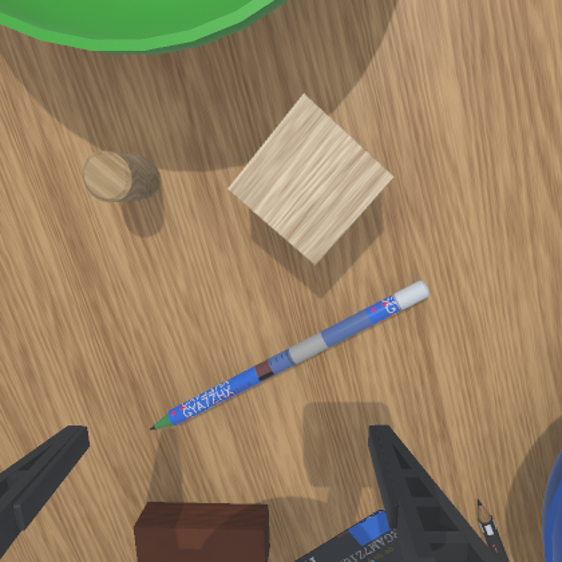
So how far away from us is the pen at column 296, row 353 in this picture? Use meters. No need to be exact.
~0.20 m

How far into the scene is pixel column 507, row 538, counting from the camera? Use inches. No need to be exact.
~9 in

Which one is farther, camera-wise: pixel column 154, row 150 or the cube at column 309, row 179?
pixel column 154, row 150

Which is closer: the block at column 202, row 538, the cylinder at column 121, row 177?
the cylinder

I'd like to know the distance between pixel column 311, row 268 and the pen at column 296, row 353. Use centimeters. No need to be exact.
~4 cm

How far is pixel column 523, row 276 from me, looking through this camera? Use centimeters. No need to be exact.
~19 cm

